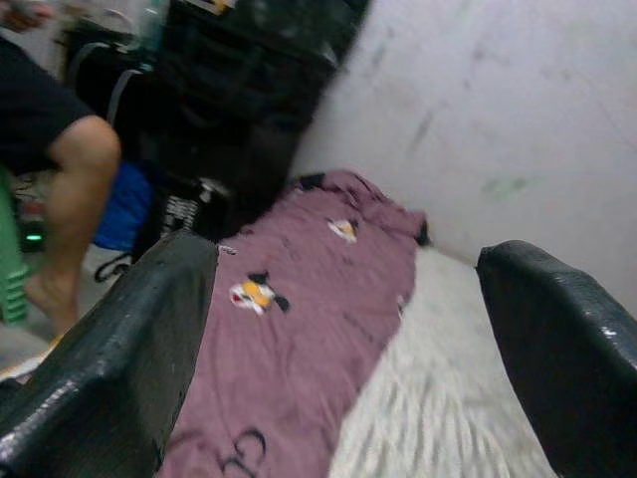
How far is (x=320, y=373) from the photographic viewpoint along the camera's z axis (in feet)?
2.033

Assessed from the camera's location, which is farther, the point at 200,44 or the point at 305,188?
the point at 305,188

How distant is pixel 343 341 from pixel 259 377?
19.4 centimetres

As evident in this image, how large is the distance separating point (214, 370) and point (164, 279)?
54.0cm

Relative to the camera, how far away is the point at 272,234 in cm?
99.6

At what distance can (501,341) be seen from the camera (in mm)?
95

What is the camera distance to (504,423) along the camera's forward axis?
2.249 feet

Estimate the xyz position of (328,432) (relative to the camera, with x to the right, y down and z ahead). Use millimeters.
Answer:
(13, 259, 524)

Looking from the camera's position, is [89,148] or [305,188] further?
[305,188]

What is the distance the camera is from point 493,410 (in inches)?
27.93

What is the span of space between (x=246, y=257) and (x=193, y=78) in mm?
514

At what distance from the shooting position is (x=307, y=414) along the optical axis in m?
0.536

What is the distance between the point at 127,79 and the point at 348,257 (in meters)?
0.796

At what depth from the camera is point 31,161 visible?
2.897ft

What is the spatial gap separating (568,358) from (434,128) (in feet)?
4.299

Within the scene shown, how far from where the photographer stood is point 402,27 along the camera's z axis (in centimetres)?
124.1

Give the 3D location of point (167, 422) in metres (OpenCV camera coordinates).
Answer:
(-0.029, 0.036, 0.076)

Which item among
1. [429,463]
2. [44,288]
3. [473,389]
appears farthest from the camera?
[44,288]

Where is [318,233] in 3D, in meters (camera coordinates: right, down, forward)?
(0.000, 0.002, 1.070)

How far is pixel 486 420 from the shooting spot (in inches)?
26.77

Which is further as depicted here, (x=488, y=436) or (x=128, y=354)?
(x=488, y=436)

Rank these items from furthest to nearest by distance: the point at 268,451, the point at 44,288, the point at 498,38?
the point at 498,38 > the point at 44,288 > the point at 268,451

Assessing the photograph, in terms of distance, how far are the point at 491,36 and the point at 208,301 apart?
1.321 meters
